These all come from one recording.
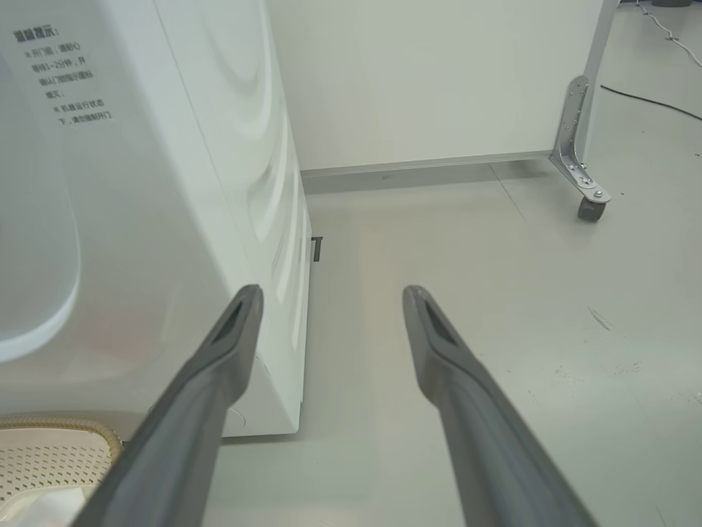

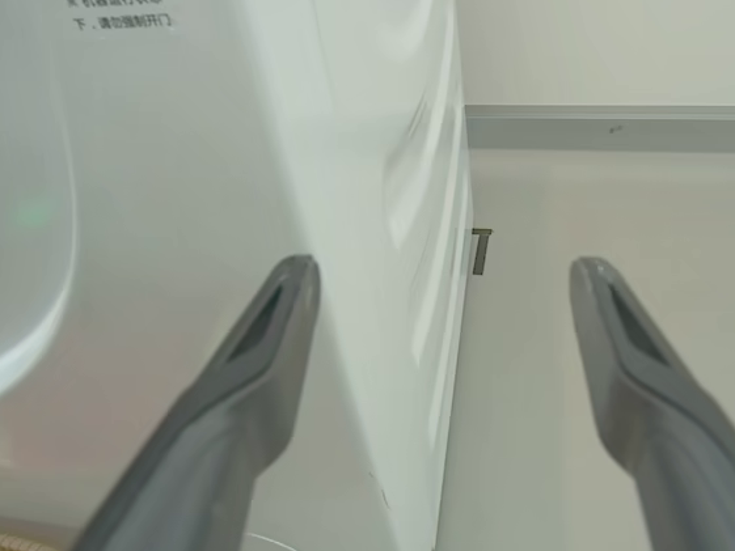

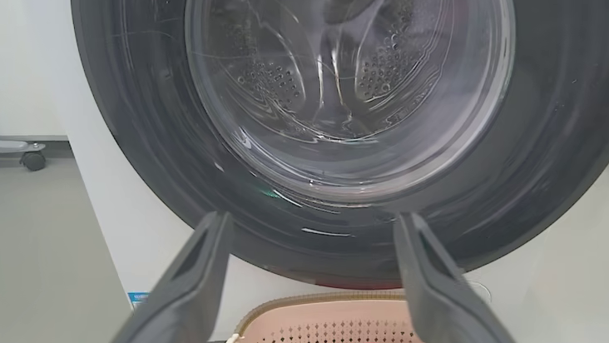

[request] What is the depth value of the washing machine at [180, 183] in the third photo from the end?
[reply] About 0.197 meters
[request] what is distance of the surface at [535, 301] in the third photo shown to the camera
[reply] About 0.693 meters
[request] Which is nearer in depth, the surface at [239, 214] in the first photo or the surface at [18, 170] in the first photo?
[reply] The surface at [18, 170] in the first photo
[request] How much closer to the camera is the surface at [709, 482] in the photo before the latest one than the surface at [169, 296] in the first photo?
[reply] 0.187 meters
